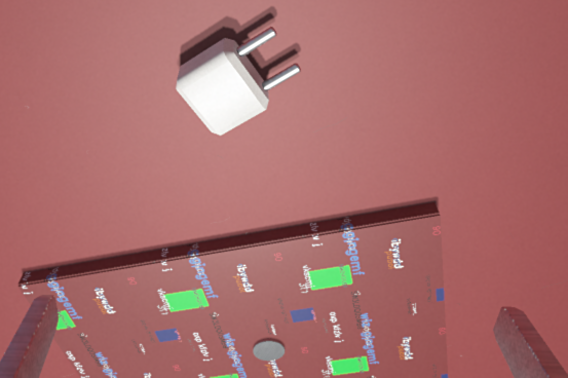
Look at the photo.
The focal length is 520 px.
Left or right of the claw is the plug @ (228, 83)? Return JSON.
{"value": "left"}
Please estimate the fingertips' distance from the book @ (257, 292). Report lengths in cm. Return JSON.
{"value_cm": 19.2}
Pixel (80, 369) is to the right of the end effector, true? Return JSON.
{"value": false}
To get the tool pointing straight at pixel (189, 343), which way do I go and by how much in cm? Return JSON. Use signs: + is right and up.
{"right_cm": -3.9, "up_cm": -18.0}
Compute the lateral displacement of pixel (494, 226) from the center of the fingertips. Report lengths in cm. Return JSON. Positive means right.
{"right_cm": 12.6}
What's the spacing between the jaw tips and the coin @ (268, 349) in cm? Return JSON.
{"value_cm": 22.9}
